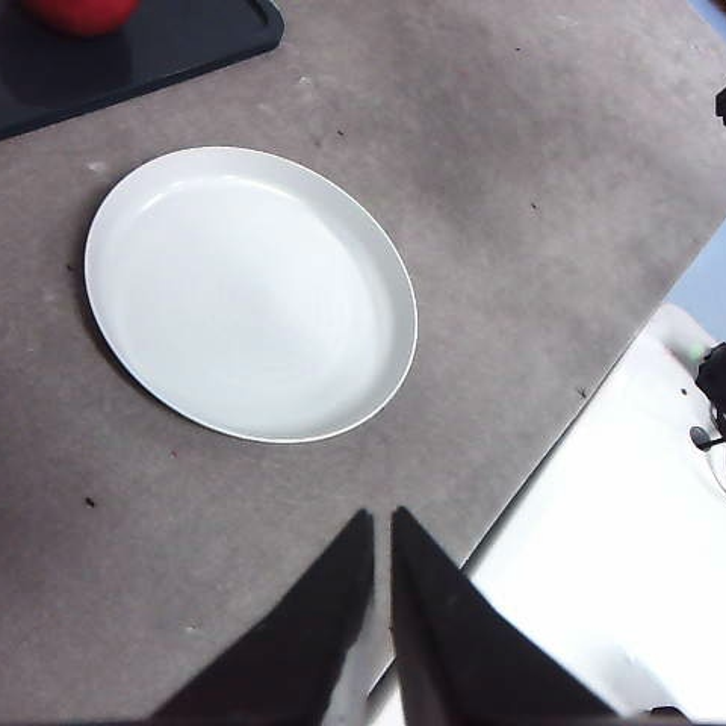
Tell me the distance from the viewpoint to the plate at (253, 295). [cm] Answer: Roughly 39 cm.
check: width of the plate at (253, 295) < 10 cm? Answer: no
